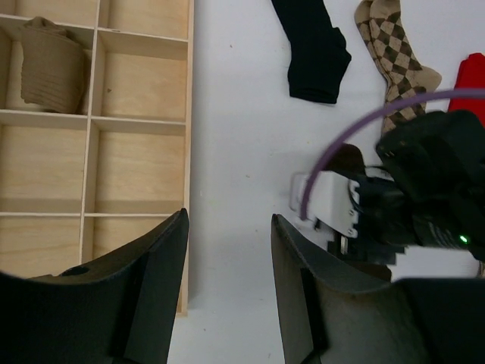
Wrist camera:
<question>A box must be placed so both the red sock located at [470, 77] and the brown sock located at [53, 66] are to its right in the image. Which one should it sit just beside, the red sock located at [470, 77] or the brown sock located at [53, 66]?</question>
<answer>the brown sock</answer>
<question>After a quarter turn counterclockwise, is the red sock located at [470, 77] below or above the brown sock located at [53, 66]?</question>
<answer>above</answer>
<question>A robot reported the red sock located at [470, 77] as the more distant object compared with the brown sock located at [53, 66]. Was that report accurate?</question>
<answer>yes</answer>
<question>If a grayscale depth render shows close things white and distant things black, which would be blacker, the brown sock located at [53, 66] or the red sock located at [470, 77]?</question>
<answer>the red sock</answer>
